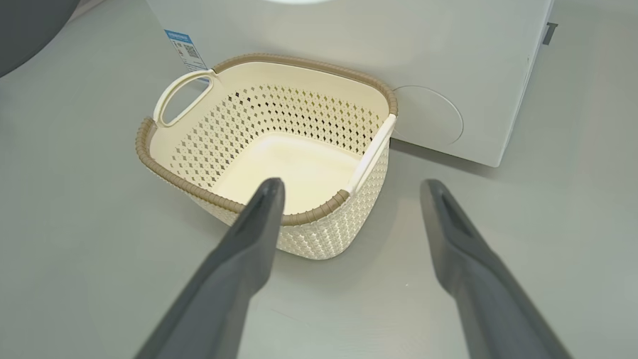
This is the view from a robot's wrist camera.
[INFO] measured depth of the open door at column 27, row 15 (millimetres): 408
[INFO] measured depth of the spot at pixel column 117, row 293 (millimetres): 450
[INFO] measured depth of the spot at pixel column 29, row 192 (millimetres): 607
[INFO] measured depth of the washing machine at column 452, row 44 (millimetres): 353
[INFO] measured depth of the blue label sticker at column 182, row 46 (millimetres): 589
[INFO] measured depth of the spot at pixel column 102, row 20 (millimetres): 1047
